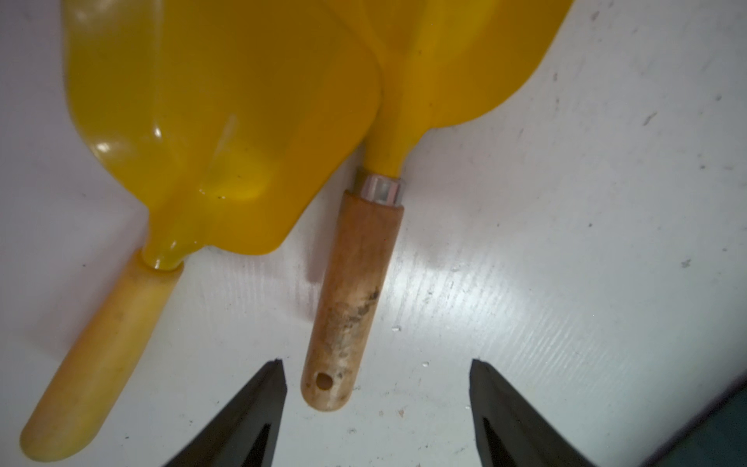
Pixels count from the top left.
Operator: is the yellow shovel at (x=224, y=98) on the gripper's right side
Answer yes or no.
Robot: no
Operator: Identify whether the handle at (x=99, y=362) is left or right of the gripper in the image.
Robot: left
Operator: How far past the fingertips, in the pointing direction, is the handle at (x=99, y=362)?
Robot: ~0.7 cm
